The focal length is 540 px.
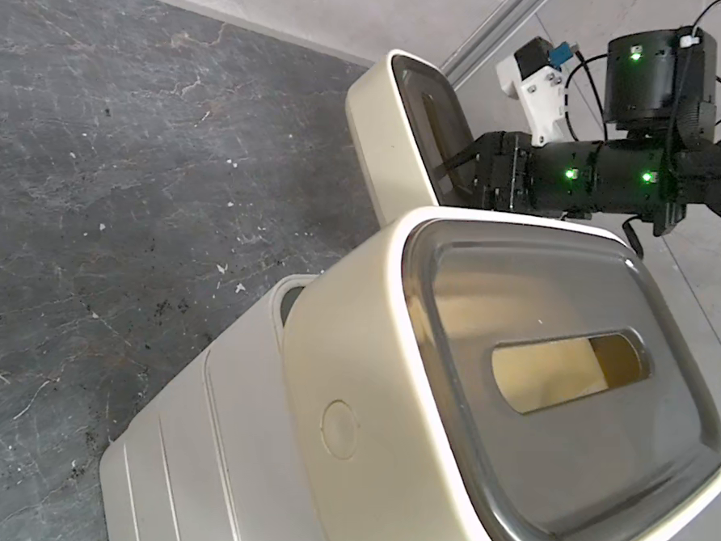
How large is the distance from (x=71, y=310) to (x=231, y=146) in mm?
251

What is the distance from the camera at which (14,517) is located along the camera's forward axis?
0.32 meters

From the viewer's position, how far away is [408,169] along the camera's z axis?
48.8 centimetres

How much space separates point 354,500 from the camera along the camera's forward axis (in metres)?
0.16

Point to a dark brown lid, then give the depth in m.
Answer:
[575,463], 0.175 m

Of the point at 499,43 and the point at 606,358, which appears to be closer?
the point at 606,358

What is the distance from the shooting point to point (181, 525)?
261mm

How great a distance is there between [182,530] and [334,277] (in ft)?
0.53

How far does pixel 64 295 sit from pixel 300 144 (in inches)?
13.31

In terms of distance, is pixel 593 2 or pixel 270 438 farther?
pixel 593 2

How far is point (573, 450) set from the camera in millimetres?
178

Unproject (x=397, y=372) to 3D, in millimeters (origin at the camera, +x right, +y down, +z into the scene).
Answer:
(10, 26, 151)

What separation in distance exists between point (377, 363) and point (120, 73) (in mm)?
488

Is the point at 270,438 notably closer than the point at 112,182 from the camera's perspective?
Yes

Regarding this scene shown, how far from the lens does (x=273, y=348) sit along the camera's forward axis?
0.677 feet

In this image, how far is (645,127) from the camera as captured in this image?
428 mm

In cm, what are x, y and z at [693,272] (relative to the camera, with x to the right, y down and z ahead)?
(42.7, 0.3, 74.6)

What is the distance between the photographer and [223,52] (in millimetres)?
639
